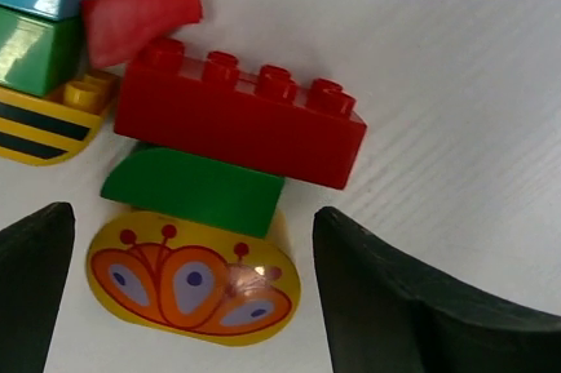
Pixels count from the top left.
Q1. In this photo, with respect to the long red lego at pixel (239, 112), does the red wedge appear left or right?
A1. Left

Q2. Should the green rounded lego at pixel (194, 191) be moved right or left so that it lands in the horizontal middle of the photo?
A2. Right

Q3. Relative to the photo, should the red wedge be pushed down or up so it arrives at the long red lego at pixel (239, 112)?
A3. Down

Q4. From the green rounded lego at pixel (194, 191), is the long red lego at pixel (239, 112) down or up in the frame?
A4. Up

